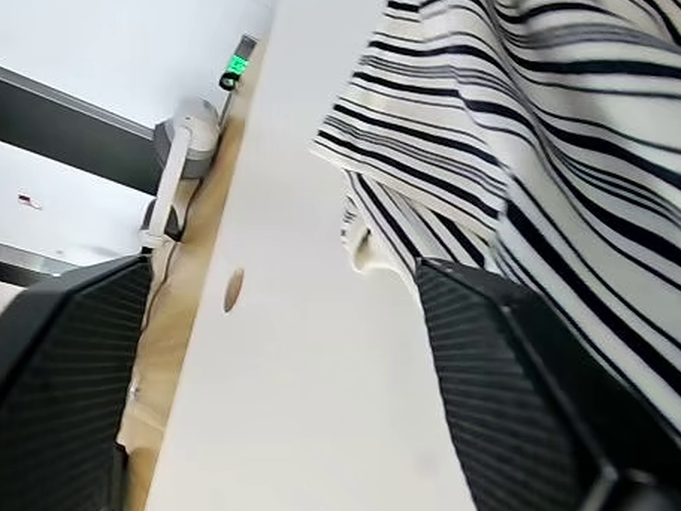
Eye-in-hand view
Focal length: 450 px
what depth is point column 103, row 469 at
[1] 2.9 inches
[2] 1.7 inches
1
From the viewpoint of this shot, is point column 85, row 332 under 1.2 inches away?
[1] No
[2] Yes
1
Say the depth of point column 429, row 142.
[1] 11.6 inches
[2] 3.9 inches
[3] 8.0 inches
[4] 5.6 inches
3
Has point column 353, row 114 got more than 4 inches of space between it and the camera?
[1] No
[2] Yes
2
How far back from point column 472, row 459 is point column 462, row 202 along the optical axis?
[1] 8.5 inches
[2] 3.9 inches
[3] 18.6 inches
2
Is point column 484, row 505 in excess of 1.2 inches from the lens?
[1] Yes
[2] No
1
